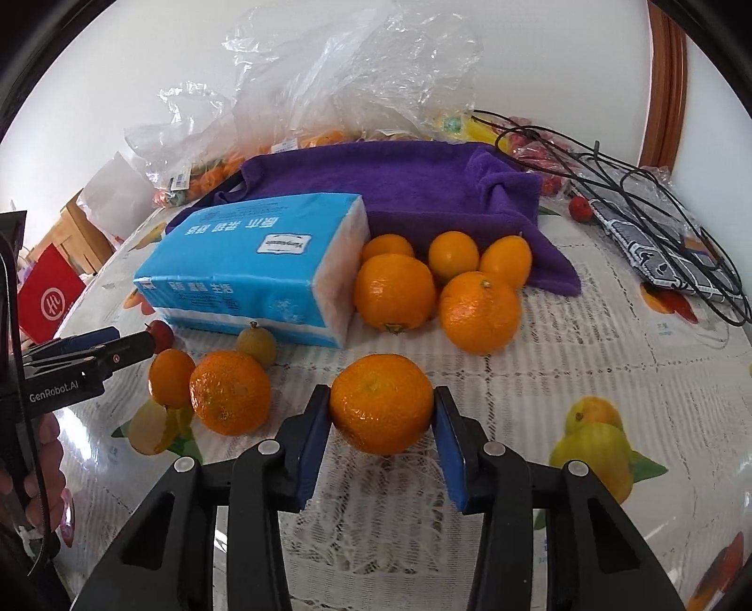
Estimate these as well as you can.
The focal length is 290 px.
Q1. If you measured from the camera, would the purple towel at pixel (419, 189) or the bigger orange at pixel (231, 389) be closer?
A1. The bigger orange.

Q2. If you measured from the camera, would the small red fruit at pixel (581, 211) or the small orange at pixel (382, 397) be closer?
A2. The small orange.

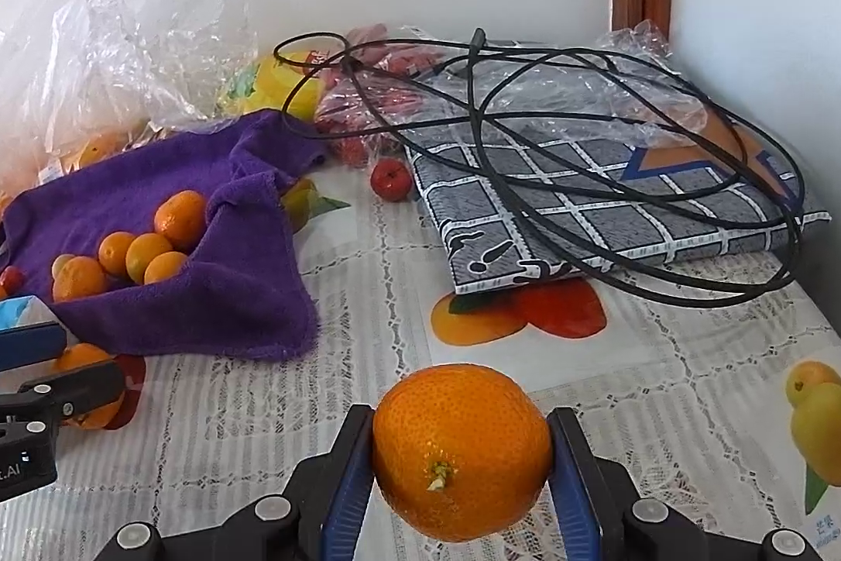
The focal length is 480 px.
Q3. If you measured from the camera, would the bigger orange at pixel (462, 443) or the purple towel at pixel (239, 300) be closer?
A3. The bigger orange.

